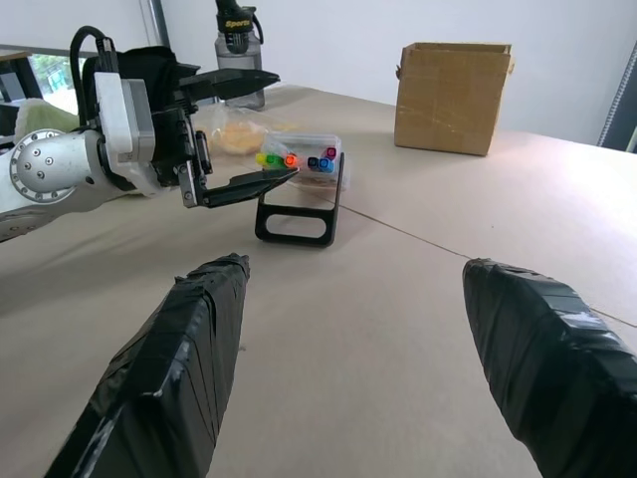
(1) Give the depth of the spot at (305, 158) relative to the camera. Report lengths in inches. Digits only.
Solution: 13.8
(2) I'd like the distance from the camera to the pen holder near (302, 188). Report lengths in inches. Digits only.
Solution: 18.0
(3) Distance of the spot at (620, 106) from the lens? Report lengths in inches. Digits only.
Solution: 25.0
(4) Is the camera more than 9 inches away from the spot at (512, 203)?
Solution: Yes.
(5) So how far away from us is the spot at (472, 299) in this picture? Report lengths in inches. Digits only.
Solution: 3.8
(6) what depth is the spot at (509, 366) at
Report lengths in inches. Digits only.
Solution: 3.0
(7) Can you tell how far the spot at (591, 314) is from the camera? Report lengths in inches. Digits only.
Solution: 2.6
